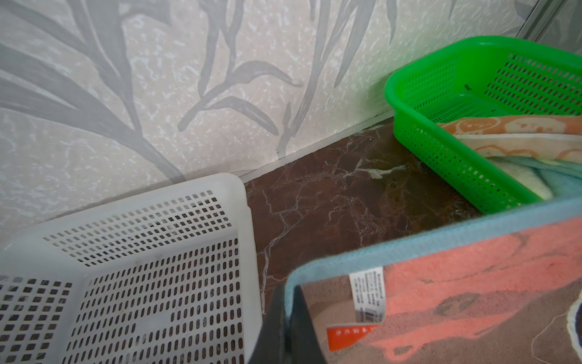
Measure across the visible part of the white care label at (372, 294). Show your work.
True size ≈ 1.5 cm
Edges: (353, 298), (384, 293)
Apparent size = √((384 - 353)² + (298 - 293)²) = 31 px
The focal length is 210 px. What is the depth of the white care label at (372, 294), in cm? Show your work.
Depth = focal length · true size / apparent size = 210 · 1.5 / 31 = 10.2 cm
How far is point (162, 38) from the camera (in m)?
0.243
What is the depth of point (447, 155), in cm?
29.3
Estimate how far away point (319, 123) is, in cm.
42.4
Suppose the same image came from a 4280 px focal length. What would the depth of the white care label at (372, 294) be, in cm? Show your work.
Depth = focal length · true size / apparent size = 4280 · 1.5 / 31 = 207.1 cm
